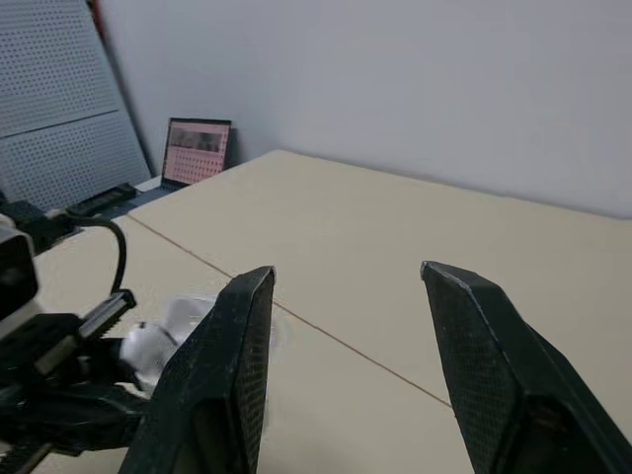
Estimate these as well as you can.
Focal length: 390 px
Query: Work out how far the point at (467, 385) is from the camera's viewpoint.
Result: I'd say 0.075 metres.
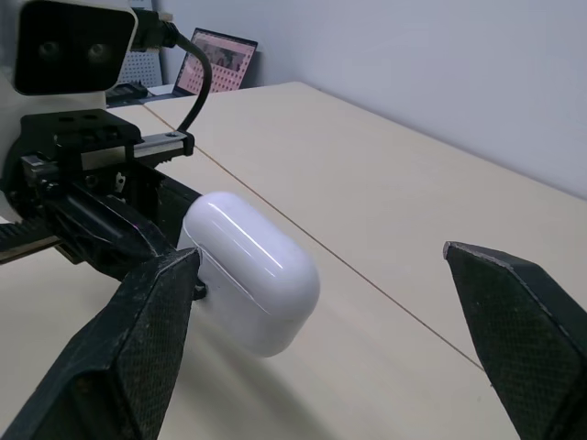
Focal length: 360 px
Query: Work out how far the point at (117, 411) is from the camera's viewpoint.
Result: I'd say 0.060 metres.
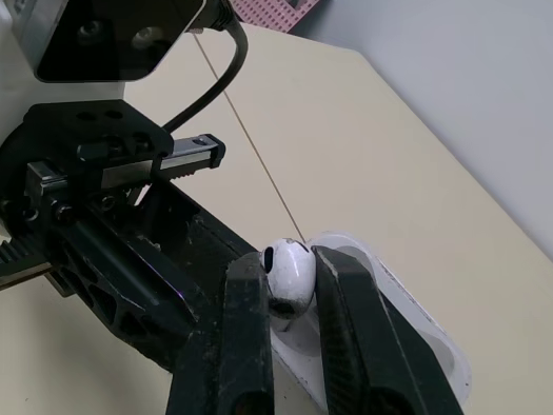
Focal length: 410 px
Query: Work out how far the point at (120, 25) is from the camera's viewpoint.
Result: I'd say 0.106 metres.
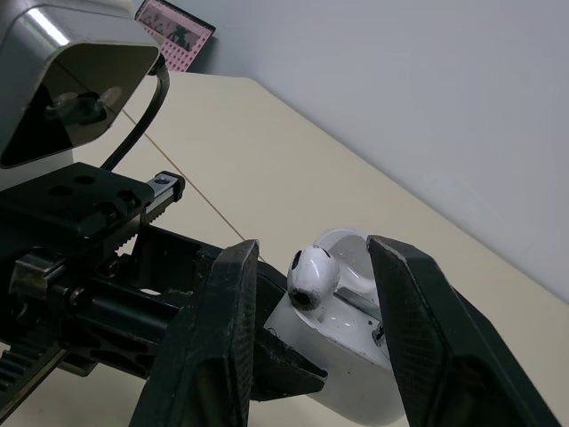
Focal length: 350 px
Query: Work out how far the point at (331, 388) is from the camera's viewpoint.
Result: I'd say 0.106 metres.
